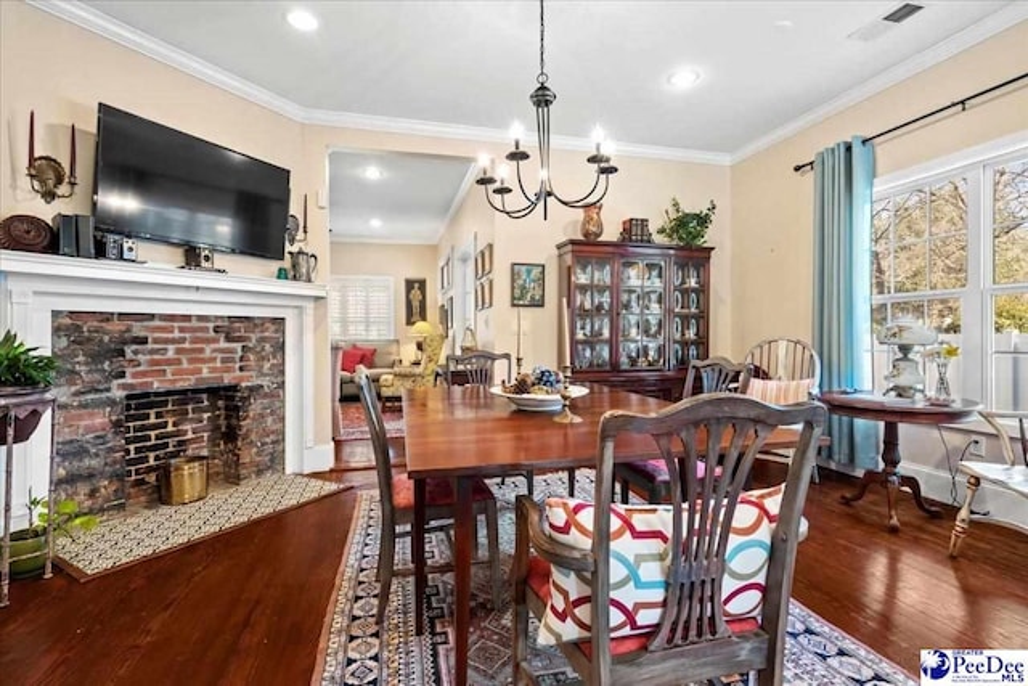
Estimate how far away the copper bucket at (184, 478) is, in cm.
310.9
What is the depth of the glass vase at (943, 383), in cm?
277.9
